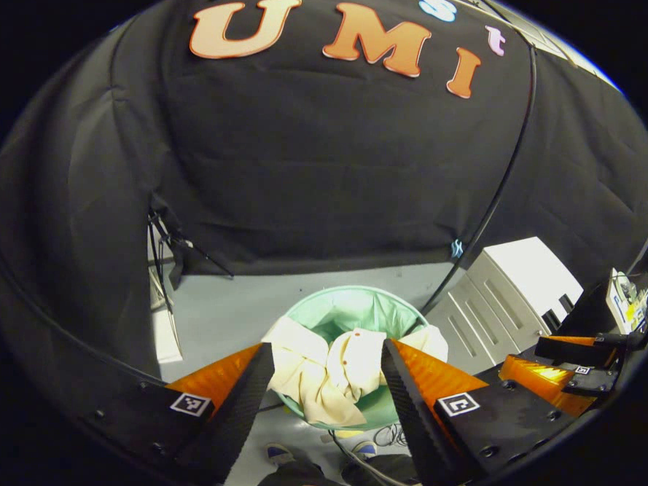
Operator: Is it the spot at 424,103 or the spot at 267,84 that's farther from the camera?
Robot: That would be the spot at 424,103.
Operator: How much distance separates the camera from the spot at 353,81?
Robot: It's about 57cm away.
Operator: Which is farther from the spot the photo was taken from, the spot at 526,255 or the spot at 291,264?
Robot: The farther one is the spot at 291,264.
Operator: So how far is the spot at 424,103 from the spot at 267,84?
Robot: Straight line: 54cm.
